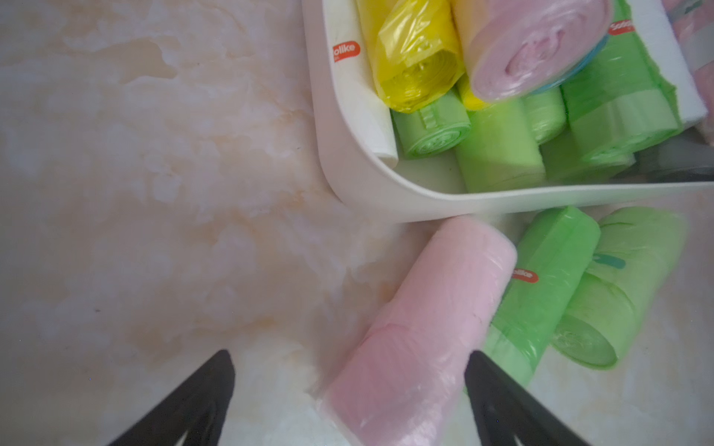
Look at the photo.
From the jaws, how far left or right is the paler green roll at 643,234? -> right by 0.221 metres
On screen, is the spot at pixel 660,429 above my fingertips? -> no
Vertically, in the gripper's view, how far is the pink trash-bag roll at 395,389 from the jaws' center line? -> down by 0.028 metres
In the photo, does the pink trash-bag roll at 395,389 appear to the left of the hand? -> no
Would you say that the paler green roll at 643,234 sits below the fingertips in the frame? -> no
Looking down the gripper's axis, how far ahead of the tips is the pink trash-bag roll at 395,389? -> 0.007 metres
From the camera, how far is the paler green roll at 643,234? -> 0.187 metres
